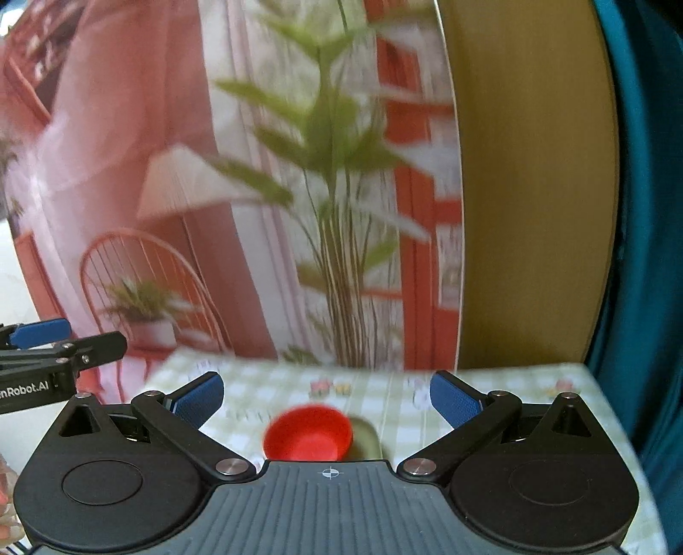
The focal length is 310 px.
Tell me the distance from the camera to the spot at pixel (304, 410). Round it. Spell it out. Seventeen inches.
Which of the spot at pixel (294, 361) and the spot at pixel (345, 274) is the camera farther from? The spot at pixel (294, 361).
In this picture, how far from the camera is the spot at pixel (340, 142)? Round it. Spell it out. Eighteen inches.
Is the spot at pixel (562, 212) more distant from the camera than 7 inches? Yep.
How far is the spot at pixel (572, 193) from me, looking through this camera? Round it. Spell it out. Sixteen inches.
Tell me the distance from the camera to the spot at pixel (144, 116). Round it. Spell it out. Eighteen inches.
